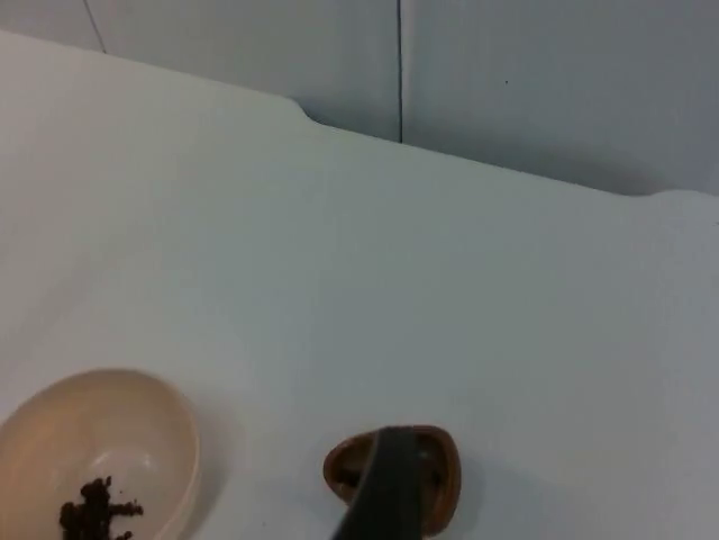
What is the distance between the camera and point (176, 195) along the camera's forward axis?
70.7 centimetres

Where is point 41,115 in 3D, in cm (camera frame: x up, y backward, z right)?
(20.4, -80.9, -37.1)

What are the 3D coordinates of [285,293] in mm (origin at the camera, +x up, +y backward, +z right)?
(-3, -613, -65)

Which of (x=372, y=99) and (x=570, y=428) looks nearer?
(x=570, y=428)

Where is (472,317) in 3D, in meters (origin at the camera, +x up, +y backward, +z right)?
(-0.024, -0.582, 0.097)

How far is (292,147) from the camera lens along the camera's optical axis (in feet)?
2.444

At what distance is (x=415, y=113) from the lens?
0.730 m

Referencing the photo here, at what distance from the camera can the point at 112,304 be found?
0.618 meters

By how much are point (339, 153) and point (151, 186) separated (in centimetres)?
20.0

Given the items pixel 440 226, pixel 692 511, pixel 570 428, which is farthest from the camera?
pixel 440 226

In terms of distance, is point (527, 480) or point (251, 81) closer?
point (527, 480)

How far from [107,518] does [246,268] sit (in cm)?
24.6

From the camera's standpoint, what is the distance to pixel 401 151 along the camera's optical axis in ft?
2.393

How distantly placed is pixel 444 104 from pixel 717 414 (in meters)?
0.386

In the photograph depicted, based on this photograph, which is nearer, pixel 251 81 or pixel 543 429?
pixel 543 429

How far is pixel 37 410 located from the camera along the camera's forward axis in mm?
477

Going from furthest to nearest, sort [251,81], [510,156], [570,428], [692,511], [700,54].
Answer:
[251,81], [510,156], [700,54], [570,428], [692,511]

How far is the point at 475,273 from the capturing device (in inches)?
24.16

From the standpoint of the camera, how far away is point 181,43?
800 mm

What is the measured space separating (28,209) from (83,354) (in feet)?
0.690

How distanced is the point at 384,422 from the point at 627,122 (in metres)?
0.360

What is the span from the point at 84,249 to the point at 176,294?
0.117m

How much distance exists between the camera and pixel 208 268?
2.095 ft
